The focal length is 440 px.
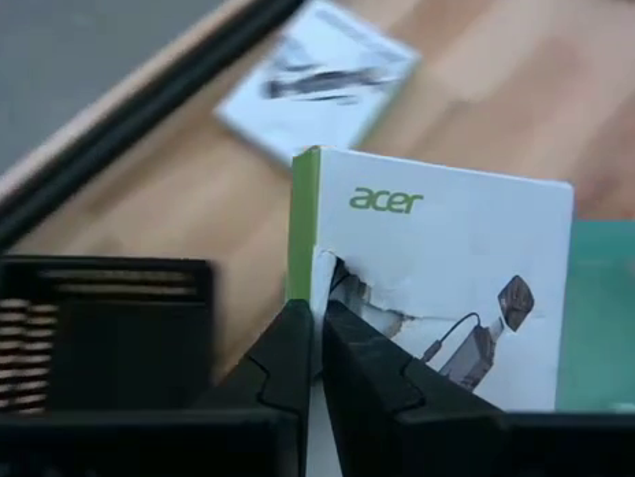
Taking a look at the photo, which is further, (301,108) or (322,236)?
(301,108)

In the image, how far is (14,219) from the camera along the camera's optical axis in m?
0.242

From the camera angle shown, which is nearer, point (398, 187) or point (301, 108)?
point (398, 187)

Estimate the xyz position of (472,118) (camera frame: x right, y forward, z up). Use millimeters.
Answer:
(106, 318, 83)

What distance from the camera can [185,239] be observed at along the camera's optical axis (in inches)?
10.51

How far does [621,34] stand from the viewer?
357mm

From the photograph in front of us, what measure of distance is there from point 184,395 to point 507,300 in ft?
0.593

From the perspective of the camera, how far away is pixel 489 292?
11.7 centimetres

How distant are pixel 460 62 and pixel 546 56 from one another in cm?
6.7

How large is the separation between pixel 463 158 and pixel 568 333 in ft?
0.423

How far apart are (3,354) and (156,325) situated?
76mm

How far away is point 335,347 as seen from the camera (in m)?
0.084

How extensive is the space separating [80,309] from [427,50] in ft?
0.946

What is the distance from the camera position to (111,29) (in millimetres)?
1141

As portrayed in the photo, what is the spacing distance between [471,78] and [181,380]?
0.279m

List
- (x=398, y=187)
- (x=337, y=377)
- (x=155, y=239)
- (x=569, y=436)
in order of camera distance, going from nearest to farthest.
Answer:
(x=569, y=436)
(x=337, y=377)
(x=398, y=187)
(x=155, y=239)

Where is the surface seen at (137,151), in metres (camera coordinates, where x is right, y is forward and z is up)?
(-0.116, 0.275, 0.056)

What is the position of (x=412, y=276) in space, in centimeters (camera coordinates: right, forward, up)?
(2.2, 10.8, -0.9)

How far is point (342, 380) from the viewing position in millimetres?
81

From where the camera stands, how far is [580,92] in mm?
337

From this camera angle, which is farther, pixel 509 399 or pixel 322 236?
pixel 509 399

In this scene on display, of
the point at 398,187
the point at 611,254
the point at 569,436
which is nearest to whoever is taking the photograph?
the point at 569,436

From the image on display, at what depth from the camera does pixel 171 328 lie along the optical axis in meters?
0.242
